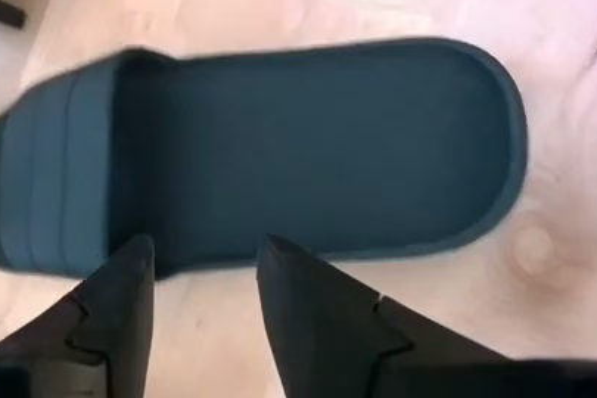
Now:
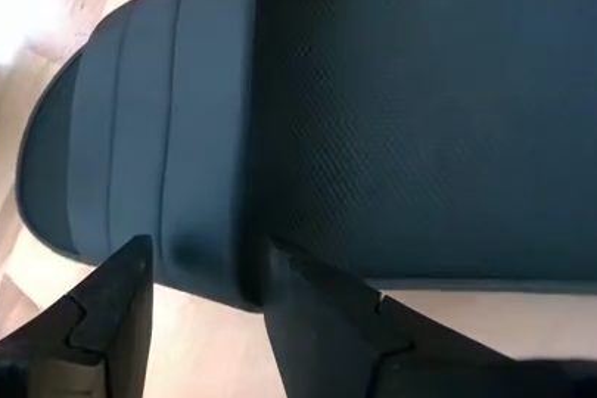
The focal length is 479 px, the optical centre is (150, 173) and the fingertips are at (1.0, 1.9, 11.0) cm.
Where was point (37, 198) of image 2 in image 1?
out of view
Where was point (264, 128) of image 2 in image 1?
[133, 174]
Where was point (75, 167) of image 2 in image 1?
[5, 203]
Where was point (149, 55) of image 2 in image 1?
[52, 128]
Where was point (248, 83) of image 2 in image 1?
[112, 152]
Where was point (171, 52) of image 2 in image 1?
[66, 128]
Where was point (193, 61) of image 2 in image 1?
[79, 136]
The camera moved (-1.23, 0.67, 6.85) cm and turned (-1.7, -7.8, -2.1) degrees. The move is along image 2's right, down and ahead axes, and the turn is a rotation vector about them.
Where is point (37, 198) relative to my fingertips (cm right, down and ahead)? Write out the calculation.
In image 1: out of view, so can't triangulate
Depth ≈ 19.0 cm
Right of the camera = (x − centre x) × depth / focal length = (37 − 150) × 19.0 / 479 = -4.5 cm
Down from the camera = (y − centre y) × depth / focal length = (198 − 173) × 19.0 / 479 = 1.0 cm
Offset = (right, down, depth) − fingertips = (-4.5, 1.0, 19.0) − (1.0, 1.9, 11.0) = (-5.5, -0.9, 8.0) cm
Is that point where the fingertips would close? no
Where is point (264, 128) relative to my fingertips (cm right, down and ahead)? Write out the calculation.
In image 1: (133, 174)
Lens distortion: small
Corrected for the turn = (133, 174) rotated by (1.7, 7.8, 2.1) degrees = (199, 160)
Parallax in x = 199 − 264 = -65 px
Pixels from centre = 199 − 150 = 49 px
Depth = (focal length × move right − pixels from centre × move ahead) / parallax = (479 × (-1.23) − 49 × 6.85) / (-65) = (-589.17 − 335.65) / (-65) = -924.82 / (-65) = 14.2 cm
Right of the camera = (x − centre x) × depth / focal length = (264 − 150) × 14.2 / 479 = 3.4 cm
Down from the camera = (y − centre y) × depth / focal length = (128 − 173) × 14.2 / 479 = -1.3 cm
Offset = (right, down, depth) − fingertips = (3.4, -1.3, 14.2) − (1.0, 1.9, 11.0) = (2.4, -3.2, 3.2) cm
Is that point where the fingertips would close? no
